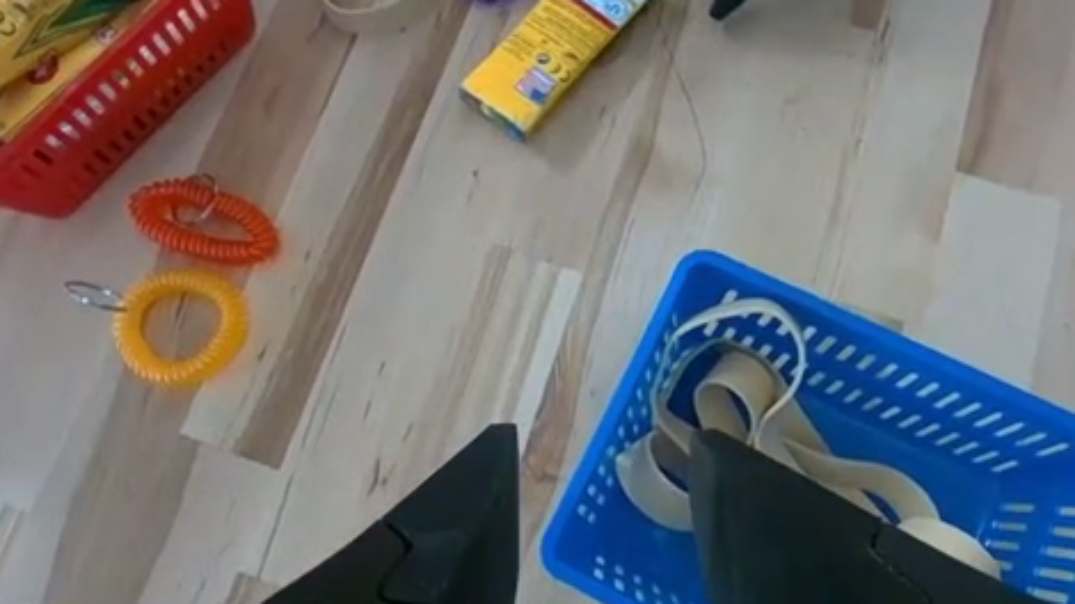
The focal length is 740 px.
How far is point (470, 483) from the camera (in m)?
0.083
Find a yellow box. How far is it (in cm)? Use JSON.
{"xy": [538, 60], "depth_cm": 31.0}
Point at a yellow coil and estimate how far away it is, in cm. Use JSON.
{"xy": [172, 284], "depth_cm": 30.5}
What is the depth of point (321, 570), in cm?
6.5
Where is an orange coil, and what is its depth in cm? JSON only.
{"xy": [172, 195], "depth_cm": 31.1}
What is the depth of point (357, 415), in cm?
29.2
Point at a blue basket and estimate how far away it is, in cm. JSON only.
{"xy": [1037, 479], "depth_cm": 24.9}
